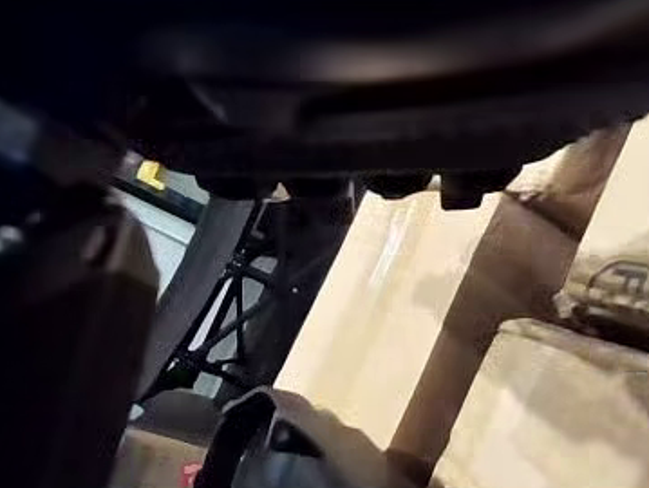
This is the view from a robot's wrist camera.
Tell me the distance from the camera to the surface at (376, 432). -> approx. 22cm
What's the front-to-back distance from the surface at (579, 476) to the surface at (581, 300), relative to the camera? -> approx. 3cm
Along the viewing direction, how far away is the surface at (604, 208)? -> approx. 20cm
